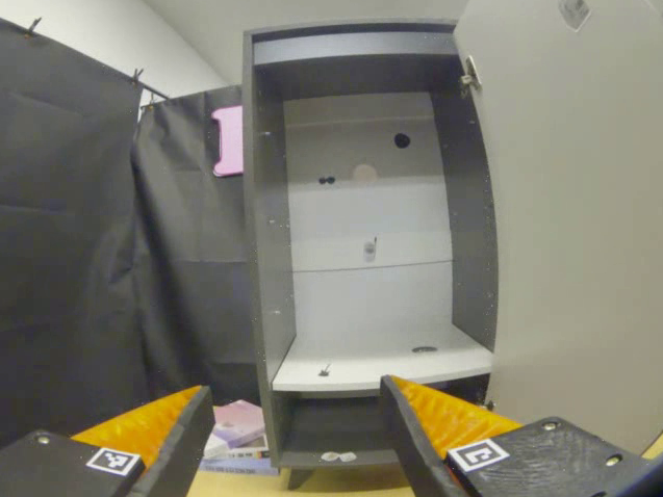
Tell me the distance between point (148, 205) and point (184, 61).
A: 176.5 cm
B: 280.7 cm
A: 176.5 cm
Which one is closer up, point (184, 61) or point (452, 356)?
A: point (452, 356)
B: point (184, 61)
A: point (452, 356)
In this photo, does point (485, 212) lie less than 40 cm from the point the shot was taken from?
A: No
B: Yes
A: No
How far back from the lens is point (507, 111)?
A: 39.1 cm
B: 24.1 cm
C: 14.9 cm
A: 39.1 cm
